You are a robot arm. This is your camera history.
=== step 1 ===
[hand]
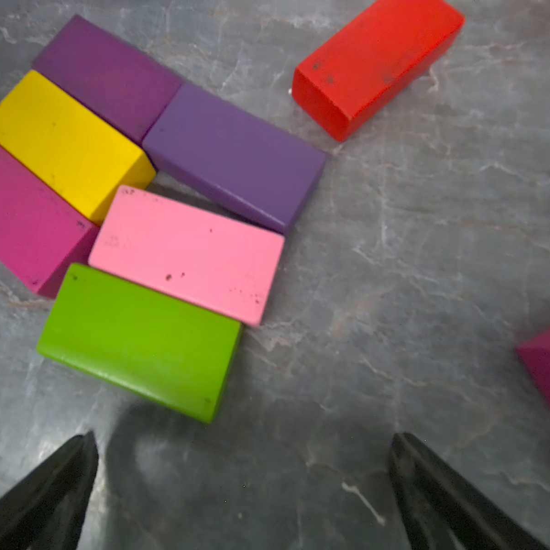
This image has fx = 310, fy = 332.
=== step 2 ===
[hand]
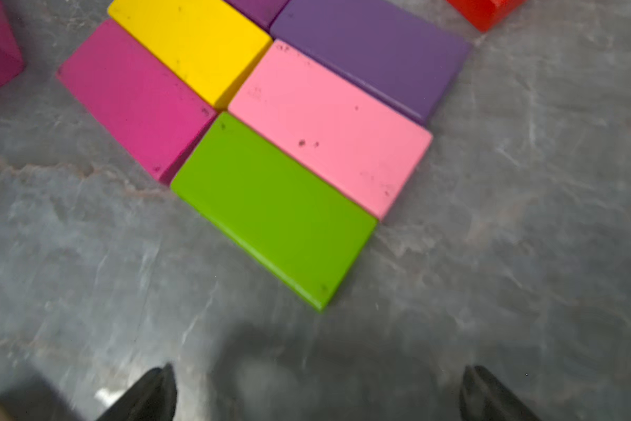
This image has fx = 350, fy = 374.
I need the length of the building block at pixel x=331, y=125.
60 millimetres
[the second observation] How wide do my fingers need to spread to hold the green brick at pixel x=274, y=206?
29 millimetres
